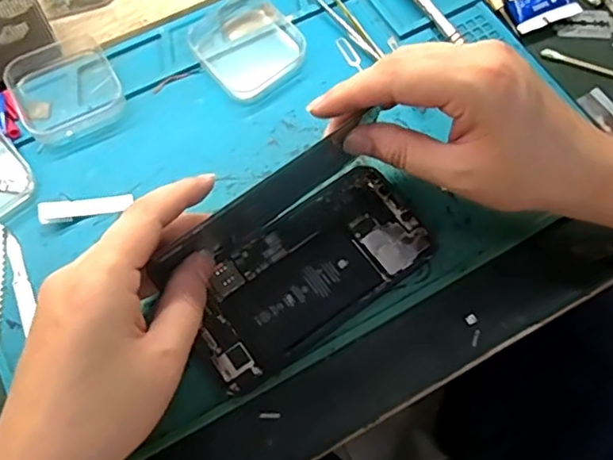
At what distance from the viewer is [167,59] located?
394 mm

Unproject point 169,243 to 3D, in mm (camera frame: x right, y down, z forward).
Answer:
(-69, 7, 301)

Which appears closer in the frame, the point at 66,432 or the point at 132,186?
the point at 66,432

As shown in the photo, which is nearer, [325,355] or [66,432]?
[66,432]

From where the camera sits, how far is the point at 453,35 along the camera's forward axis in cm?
39.4

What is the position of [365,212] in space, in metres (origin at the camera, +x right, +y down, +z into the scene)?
(0.035, -0.010, 0.350)

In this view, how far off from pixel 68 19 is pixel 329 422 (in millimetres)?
322

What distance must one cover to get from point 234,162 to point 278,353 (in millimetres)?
123

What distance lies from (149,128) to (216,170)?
0.05 meters

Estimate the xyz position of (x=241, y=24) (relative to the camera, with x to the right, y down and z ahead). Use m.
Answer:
(-0.045, -0.140, 0.408)

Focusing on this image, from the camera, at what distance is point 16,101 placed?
1.215 feet

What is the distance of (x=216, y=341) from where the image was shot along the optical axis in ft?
1.05

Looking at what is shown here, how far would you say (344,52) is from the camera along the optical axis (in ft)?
1.32

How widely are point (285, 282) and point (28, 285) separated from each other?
14.5 centimetres

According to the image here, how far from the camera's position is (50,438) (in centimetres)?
23.1

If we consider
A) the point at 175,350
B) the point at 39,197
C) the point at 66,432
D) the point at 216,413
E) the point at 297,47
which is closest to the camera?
the point at 66,432

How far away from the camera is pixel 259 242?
0.34 meters

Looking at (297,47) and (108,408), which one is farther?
(297,47)

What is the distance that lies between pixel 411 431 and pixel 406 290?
75.2cm

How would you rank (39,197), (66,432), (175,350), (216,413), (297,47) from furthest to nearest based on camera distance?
1. (297,47)
2. (39,197)
3. (216,413)
4. (175,350)
5. (66,432)

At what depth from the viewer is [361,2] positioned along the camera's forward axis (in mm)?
414

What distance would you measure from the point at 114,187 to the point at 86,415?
0.16 m

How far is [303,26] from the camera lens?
405 mm
